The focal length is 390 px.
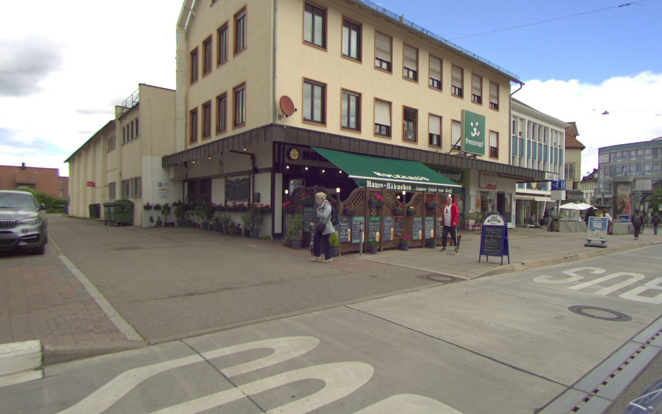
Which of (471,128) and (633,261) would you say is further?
(471,128)

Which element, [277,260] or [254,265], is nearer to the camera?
[254,265]

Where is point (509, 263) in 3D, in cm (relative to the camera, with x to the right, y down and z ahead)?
(432, 131, 938)

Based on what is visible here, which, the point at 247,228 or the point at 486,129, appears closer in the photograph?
the point at 247,228

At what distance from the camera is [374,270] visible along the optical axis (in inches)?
338

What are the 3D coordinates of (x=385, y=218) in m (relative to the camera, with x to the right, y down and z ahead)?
(1.68, 0.35, 11.97)

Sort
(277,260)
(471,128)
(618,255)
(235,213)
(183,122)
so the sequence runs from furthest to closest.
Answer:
(183,122)
(471,128)
(235,213)
(618,255)
(277,260)

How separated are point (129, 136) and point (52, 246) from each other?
12560mm

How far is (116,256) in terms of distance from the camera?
9.86 metres

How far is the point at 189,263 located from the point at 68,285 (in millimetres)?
2654

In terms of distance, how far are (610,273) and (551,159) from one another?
31143mm

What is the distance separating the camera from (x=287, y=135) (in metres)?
12.2

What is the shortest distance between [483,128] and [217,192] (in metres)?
13.6

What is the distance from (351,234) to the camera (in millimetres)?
11056

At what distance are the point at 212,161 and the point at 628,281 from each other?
16.0 m

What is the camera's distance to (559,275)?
8.76 m

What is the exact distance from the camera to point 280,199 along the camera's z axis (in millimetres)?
14086

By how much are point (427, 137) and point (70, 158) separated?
1641 inches

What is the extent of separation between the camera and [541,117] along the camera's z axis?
35.4 metres

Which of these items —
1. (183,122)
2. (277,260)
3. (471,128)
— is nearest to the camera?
(277,260)

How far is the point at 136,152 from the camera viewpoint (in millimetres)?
21501

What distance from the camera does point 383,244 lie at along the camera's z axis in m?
11.9

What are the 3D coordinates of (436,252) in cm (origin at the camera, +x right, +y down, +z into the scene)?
(318, 131, 1163)
